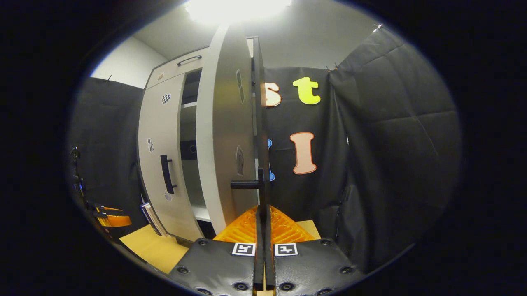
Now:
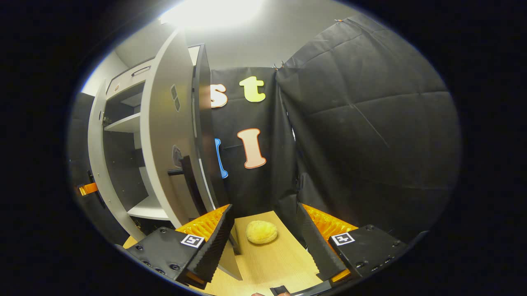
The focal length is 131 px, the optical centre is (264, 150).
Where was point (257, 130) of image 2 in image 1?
[310, 135]
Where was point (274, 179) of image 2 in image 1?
[320, 187]
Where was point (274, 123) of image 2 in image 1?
[328, 128]
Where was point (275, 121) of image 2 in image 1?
[329, 127]
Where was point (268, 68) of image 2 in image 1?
[321, 70]
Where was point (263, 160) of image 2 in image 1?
[314, 167]
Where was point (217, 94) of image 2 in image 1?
[270, 93]
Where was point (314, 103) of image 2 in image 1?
[373, 111]
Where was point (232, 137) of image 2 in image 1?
[284, 139]
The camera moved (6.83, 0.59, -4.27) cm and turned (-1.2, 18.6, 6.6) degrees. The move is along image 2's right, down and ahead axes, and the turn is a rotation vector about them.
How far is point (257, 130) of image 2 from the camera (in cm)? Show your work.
In image 1: (310, 135)
Lens distortion: small
With the camera's turn undone = (310, 135) rotated by (1.2, -18.6, -6.6) degrees = (264, 131)
Disparity in x = 264 - 257 = 7 px, too small to triangulate
Depth by eye: about 96.8 cm
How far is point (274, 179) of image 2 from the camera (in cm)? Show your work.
In image 1: (320, 187)
Lens distortion: too large to triangulate
Depth by eye: about 103.9 cm
